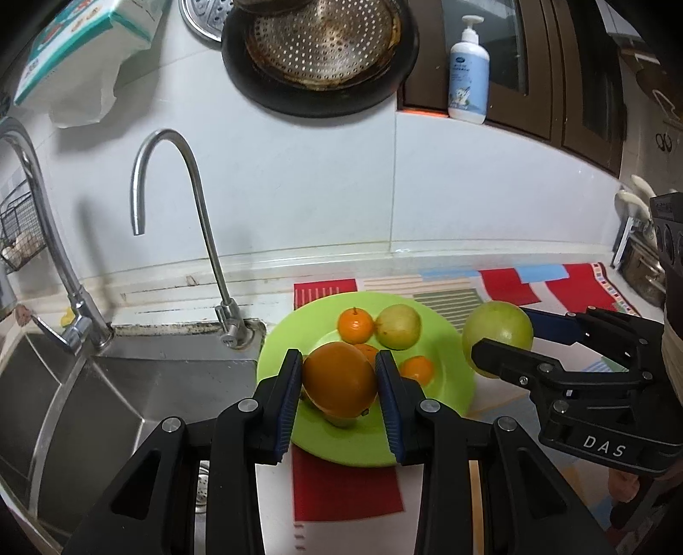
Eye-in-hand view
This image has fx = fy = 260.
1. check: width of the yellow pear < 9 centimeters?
Yes.
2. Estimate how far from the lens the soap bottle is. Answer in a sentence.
The camera sees the soap bottle at a depth of 24.4 centimeters.
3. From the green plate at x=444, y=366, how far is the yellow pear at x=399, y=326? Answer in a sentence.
The distance of the green plate from the yellow pear is about 6.5 centimeters.
